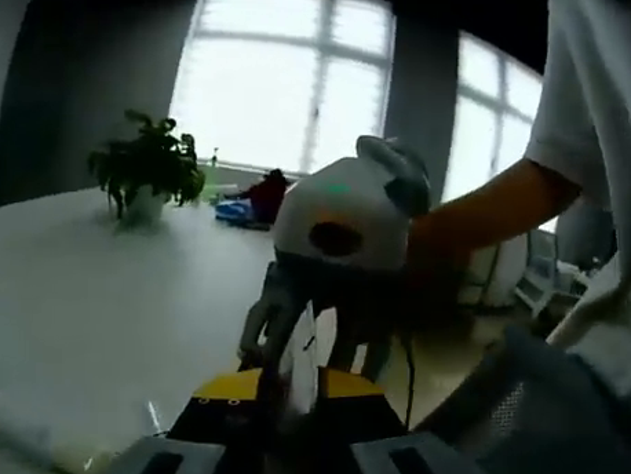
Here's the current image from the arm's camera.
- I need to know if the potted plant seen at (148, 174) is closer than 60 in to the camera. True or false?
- True
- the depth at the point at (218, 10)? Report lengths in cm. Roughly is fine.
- 190 cm
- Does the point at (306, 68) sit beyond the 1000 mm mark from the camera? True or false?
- True
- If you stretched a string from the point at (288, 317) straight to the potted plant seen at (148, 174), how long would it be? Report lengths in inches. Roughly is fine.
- 30 in
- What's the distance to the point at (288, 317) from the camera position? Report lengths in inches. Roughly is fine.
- 7 in
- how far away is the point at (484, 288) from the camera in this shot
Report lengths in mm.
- 2395 mm
